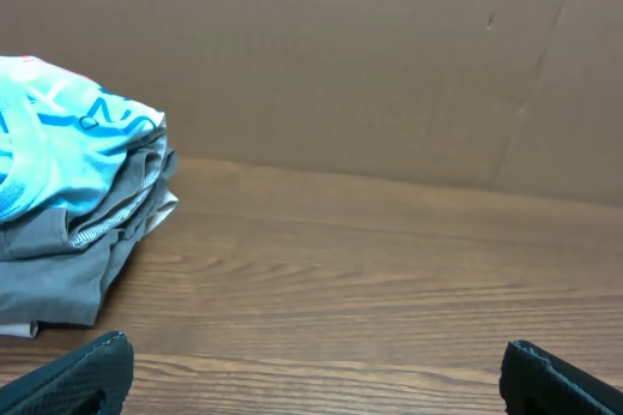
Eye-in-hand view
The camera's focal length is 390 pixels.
How far ahead of the fingertips is the garment @ x=37, y=133, measured along the gripper's pointing direction? Answer: 21.2 centimetres
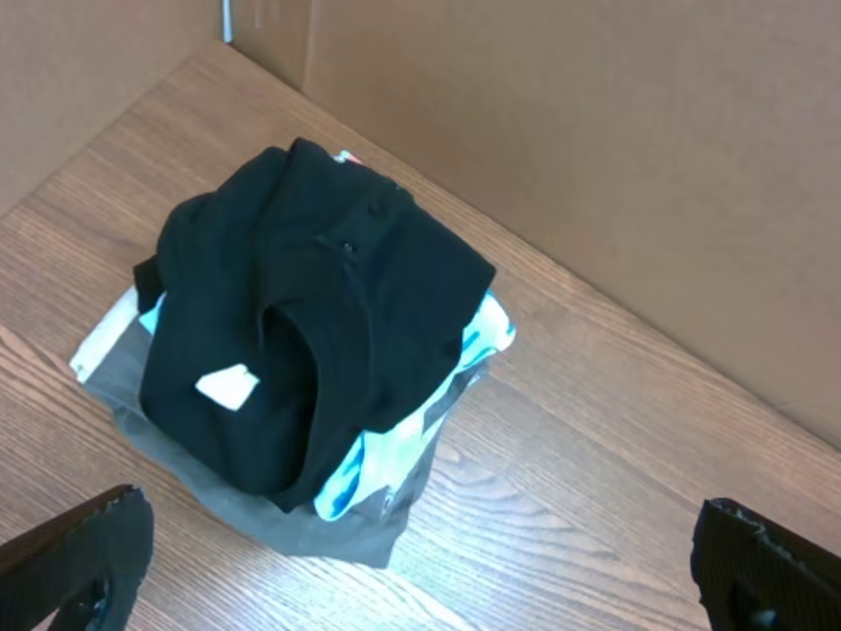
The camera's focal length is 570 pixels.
How far ahead of the fingertips is the garment @ x=325, y=286, measured along the gripper's pointing direction? Answer: 24.7 centimetres
